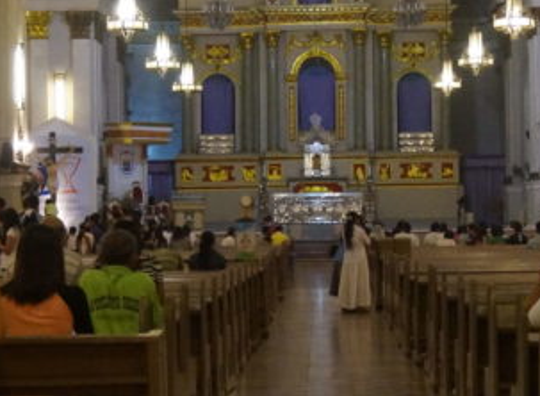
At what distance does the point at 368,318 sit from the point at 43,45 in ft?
48.1

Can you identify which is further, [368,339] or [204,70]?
[204,70]

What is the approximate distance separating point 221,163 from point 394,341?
22507 mm

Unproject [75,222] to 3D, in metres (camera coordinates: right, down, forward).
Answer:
(-3.73, 0.46, 30.11)

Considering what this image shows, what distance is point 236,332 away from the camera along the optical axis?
43.1 feet

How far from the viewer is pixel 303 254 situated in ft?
119

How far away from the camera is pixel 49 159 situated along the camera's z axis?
1086 inches

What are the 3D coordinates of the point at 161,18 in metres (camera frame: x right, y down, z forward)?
(-2.76, -4.56, 39.73)

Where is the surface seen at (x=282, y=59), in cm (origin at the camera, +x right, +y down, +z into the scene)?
(31, -343, 3859)

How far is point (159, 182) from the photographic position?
39031 millimetres

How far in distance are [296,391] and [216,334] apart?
943 mm

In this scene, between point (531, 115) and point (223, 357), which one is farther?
point (531, 115)

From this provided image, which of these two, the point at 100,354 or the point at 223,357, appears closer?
the point at 100,354

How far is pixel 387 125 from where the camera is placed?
3848cm

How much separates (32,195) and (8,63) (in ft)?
7.34

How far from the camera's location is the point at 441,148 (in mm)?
38076

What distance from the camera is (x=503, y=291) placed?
29.2 ft

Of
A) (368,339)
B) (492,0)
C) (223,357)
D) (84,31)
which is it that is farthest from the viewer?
(492,0)

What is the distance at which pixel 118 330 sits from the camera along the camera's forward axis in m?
8.04

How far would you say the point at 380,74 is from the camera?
38612mm

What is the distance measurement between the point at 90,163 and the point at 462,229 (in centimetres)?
754

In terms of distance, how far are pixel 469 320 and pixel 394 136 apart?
29.1m

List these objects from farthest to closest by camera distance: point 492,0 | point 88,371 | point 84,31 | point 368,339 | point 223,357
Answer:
point 492,0, point 84,31, point 368,339, point 223,357, point 88,371
